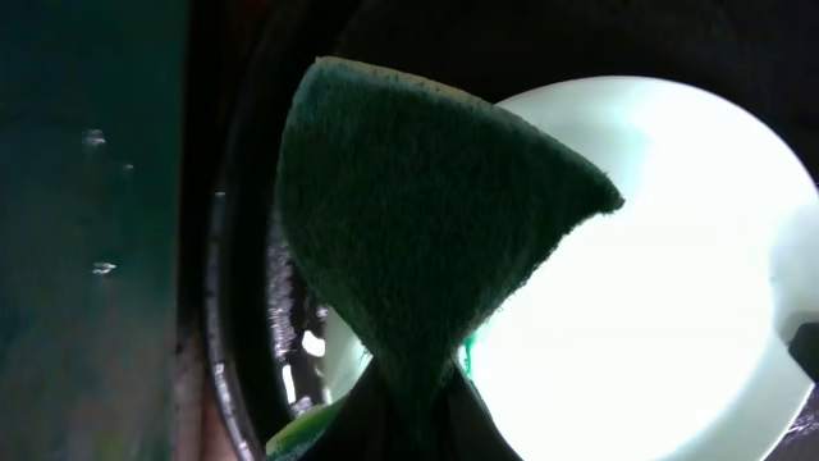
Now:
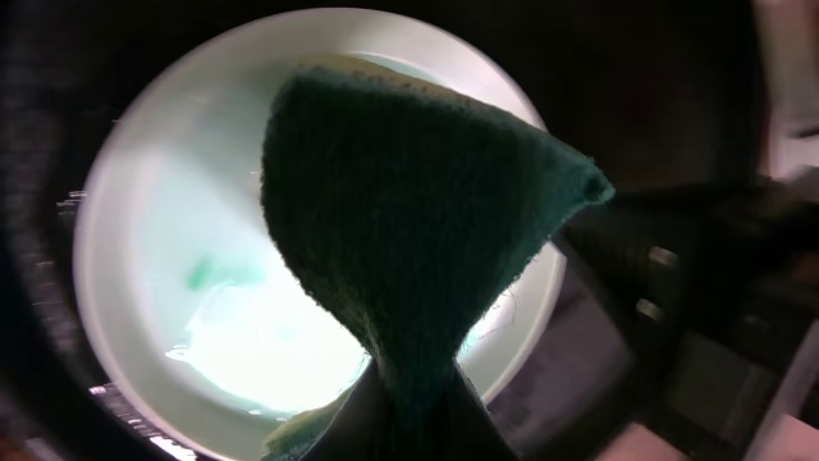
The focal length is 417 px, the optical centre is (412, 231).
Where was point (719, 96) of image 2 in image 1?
out of view
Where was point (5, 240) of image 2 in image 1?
[267, 246]
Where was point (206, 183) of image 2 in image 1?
hidden
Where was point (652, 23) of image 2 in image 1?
out of view
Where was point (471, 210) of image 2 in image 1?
moved
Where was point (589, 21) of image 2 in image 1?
out of view
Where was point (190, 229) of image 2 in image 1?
hidden
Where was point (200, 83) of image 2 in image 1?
hidden
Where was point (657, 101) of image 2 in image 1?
out of view
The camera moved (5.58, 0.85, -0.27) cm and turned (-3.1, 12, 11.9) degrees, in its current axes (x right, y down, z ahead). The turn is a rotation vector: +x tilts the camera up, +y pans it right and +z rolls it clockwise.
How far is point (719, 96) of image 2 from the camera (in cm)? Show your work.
Match in image 1: out of view, so can't triangulate
Depth by eye ≈ 23.4 cm
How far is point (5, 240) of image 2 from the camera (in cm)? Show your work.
Match in image 1: (267, 246)
Lens distortion: small
With the camera's turn undone = (267, 246) rotated by (3.1, -12, -11.9) degrees = (166, 266)
Parallax in x = 166 - 5 = 161 px
Pixels from centre = 166 - 412 = -246 px
Depth = (focal length · move right - pixels from centre · move ahead) / parallax = (417 · 5.58 - (-246) · (-0.27)) / 161 = (2326.86 - 66.42) / 161 = 2260.44 / 161 = 14.0 cm
